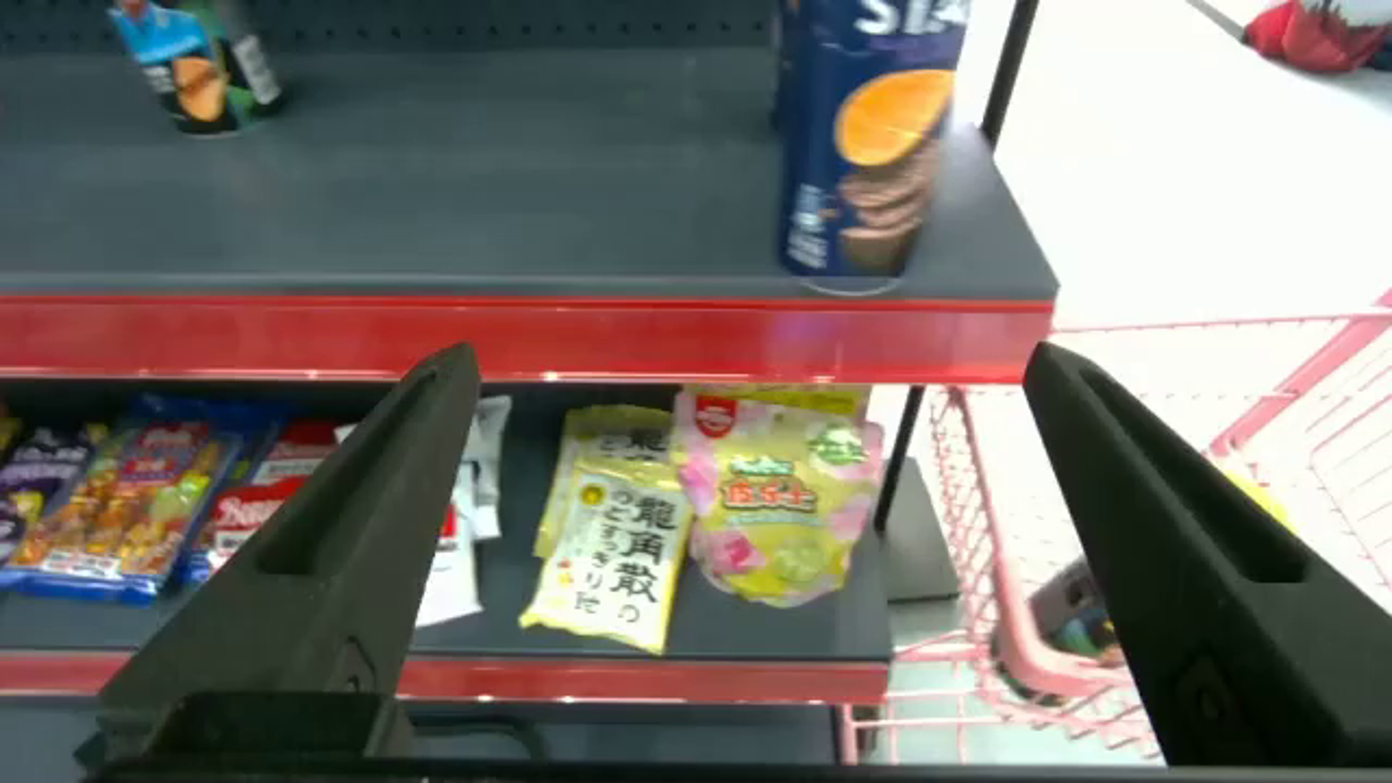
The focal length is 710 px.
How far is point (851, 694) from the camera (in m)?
0.645
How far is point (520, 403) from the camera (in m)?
0.815
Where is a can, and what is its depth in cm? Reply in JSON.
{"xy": [877, 46], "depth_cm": 24.0}
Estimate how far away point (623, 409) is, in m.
0.799
